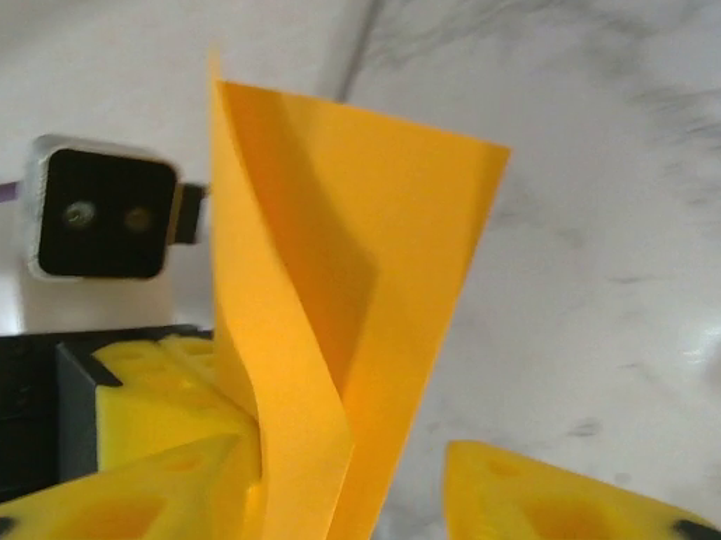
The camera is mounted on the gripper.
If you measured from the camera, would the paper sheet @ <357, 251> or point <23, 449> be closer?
The paper sheet @ <357, 251>, I think.

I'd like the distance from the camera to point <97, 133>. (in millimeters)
615 millimeters from the camera.

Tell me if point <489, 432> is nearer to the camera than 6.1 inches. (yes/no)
No.

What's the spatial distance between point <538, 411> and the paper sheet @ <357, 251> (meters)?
~0.215 meters

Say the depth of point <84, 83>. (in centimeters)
About 59.5 centimeters from the camera.

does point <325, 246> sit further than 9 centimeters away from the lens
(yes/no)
Yes.

